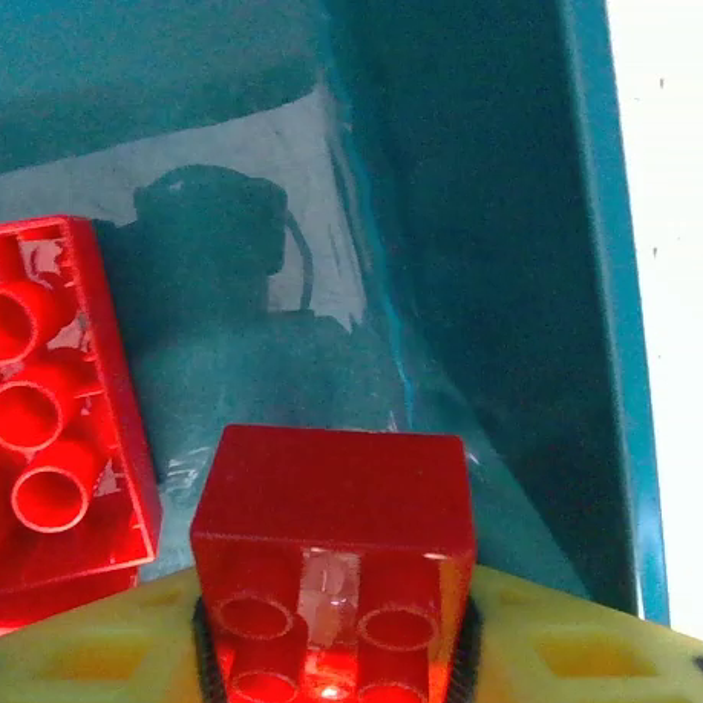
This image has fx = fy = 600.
Q1. In your own frame, how far and which ways do you need to move to touch the red brick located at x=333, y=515 in inches?
A1. 0.0 to the left / 1.0 up / 0.5 back

